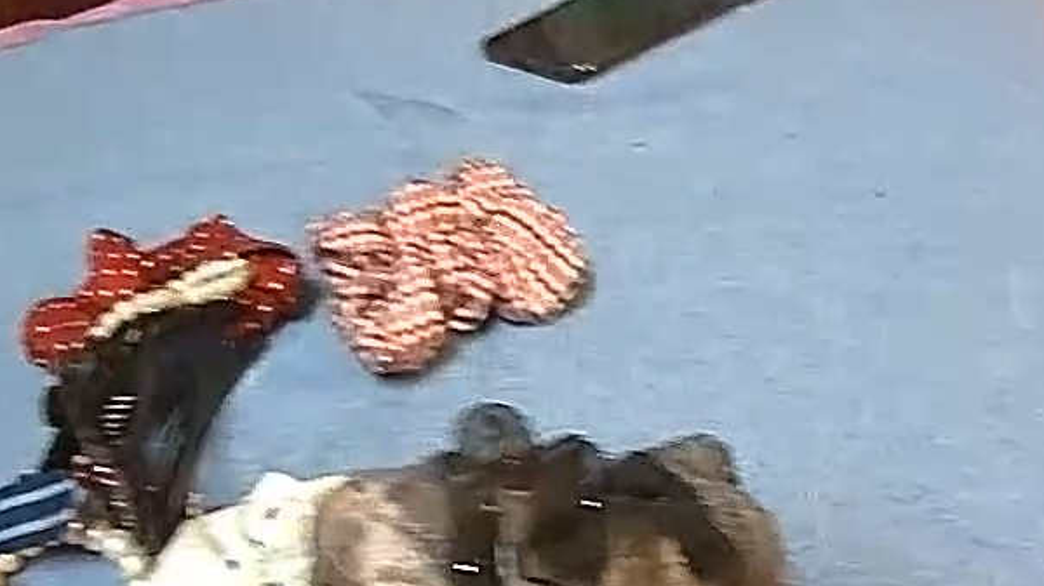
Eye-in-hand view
<question>In this wrist-camera image, is the red-and-white checked scrunchie at (467, 246) farther from the camera than the black phone at (592, 33) or closer to it?
1) closer
2) farther</question>
<answer>1)</answer>
<question>Looking at this image, is the red-and-white checked scrunchie at (467, 246) too wide for a gripper whose fingers open to 3.5 cm?
1) No
2) Yes</question>
<answer>2)</answer>
<question>Toward the red-and-white checked scrunchie at (467, 246) in the image: is the black phone at (592, 33) moved up or down?
1) down
2) up</question>
<answer>1)</answer>
